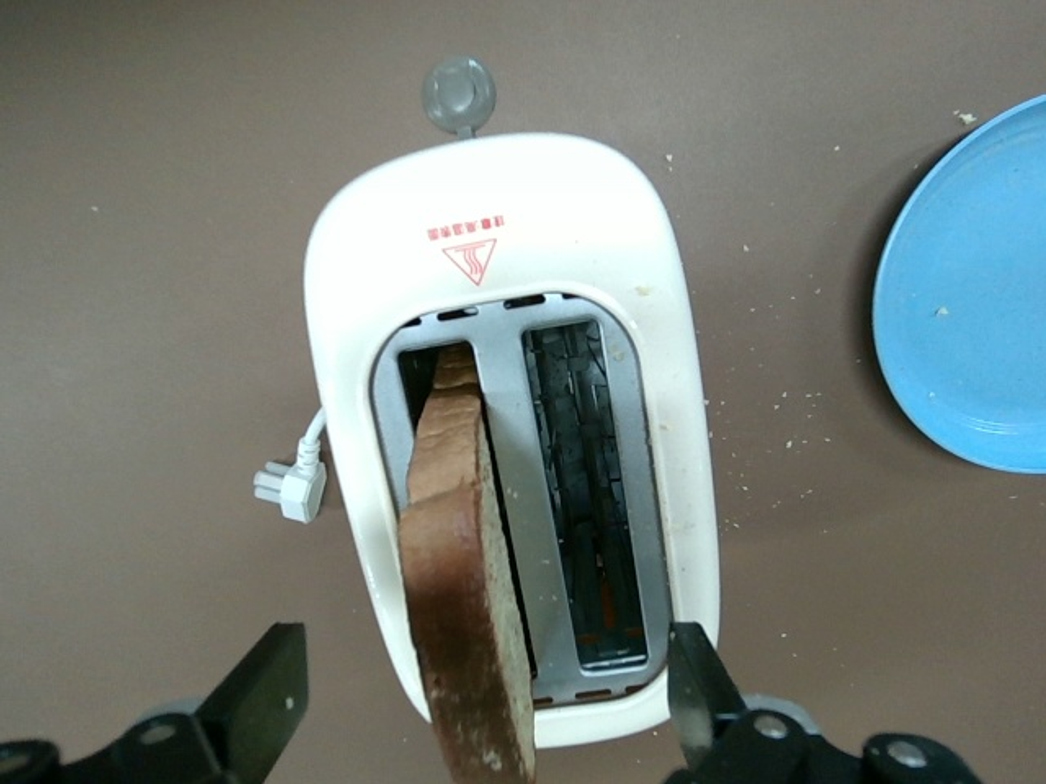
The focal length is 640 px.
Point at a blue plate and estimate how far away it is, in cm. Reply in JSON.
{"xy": [960, 285], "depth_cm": 34.1}
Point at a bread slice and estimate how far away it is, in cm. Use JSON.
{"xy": [466, 628], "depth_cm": 14.8}
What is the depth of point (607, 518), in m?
0.225
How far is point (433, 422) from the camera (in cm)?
19.5
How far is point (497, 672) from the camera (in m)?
0.150
